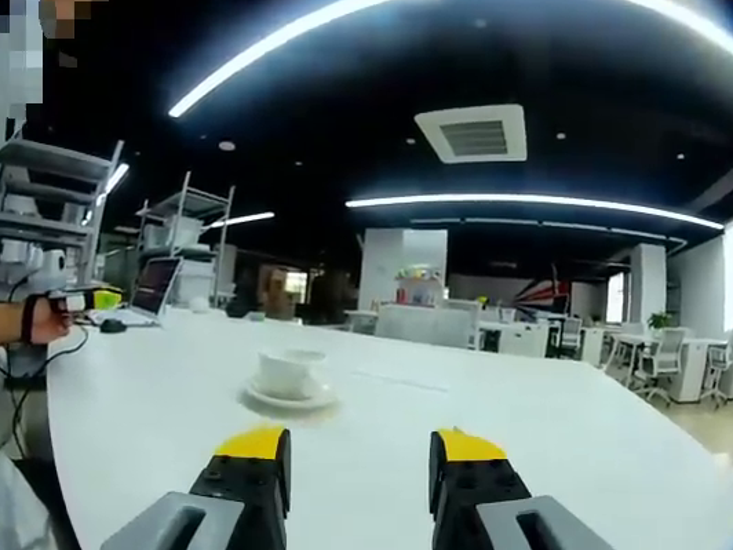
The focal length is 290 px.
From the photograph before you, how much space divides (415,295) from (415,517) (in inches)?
174.71

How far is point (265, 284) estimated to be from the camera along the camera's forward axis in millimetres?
5368

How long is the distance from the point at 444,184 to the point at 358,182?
1244mm

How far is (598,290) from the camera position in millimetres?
4426

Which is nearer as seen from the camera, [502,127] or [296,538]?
[296,538]

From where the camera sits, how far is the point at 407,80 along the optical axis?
6.732 feet

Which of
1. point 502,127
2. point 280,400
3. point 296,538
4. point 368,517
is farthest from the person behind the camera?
point 502,127

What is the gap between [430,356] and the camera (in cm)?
90.1

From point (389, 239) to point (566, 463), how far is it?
18.184 feet

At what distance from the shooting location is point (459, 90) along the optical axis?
80.47 inches

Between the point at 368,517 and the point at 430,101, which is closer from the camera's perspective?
the point at 368,517

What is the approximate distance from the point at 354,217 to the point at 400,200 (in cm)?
135.1

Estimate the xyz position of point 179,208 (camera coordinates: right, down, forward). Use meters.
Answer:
(-1.791, -0.674, 2.351)

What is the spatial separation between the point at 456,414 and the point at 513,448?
13.4 cm

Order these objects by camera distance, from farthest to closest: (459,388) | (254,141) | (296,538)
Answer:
(254,141)
(459,388)
(296,538)

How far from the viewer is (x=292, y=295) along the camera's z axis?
17.700 feet

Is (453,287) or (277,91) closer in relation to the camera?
(277,91)

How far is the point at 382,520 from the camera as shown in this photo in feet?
0.534

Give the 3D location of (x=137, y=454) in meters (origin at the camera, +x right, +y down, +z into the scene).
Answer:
(-0.219, 0.166, 0.171)

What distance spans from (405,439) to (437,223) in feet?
17.943

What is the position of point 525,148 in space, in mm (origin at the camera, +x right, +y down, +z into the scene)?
(1592, -1298, 2414)

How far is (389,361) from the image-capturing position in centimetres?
77.4

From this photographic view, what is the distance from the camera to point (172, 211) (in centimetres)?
284.7
